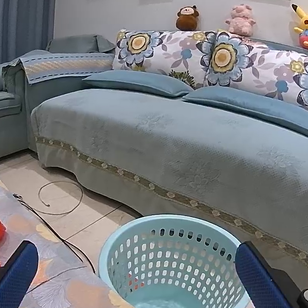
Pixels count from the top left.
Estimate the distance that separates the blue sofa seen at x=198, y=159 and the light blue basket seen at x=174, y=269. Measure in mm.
343 mm

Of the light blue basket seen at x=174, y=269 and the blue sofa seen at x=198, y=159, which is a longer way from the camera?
the blue sofa

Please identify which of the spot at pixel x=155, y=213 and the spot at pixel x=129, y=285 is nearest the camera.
the spot at pixel x=129, y=285

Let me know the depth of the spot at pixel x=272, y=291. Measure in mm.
69 mm

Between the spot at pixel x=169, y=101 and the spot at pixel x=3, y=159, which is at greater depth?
the spot at pixel x=3, y=159

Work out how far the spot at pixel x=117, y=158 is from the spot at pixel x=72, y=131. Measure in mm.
287 mm

